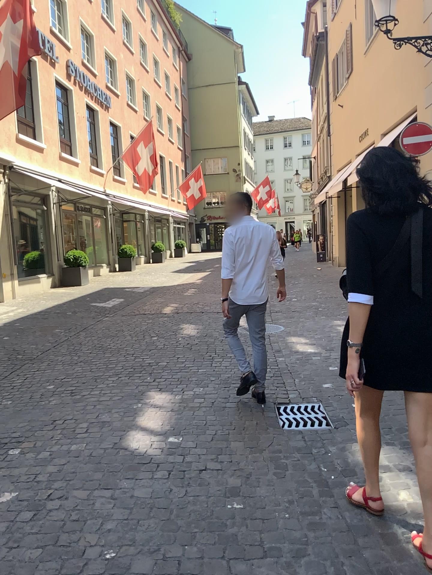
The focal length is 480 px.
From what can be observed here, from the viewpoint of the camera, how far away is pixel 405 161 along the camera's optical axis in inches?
76.6

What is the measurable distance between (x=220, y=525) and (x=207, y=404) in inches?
68.1

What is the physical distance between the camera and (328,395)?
418 cm

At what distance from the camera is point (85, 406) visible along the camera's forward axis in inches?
158

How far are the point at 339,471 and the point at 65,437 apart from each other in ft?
6.13

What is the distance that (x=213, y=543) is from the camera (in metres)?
2.13

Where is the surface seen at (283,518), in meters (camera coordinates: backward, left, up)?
(-2.31, -0.32, -1.12)

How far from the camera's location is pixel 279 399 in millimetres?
4086

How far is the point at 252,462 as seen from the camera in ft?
9.55

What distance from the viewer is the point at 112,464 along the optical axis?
2.91 meters

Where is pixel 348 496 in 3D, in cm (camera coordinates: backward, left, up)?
(-249, -68, -109)

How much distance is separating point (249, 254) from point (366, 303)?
1.94 m

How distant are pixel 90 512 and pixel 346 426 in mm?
1947

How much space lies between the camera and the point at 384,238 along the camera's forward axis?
1899 mm

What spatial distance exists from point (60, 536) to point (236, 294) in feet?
7.01

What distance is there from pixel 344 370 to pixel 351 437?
56.0 inches

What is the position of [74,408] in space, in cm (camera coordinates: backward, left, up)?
(-397, 118, -102)

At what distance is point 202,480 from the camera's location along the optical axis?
8.81ft
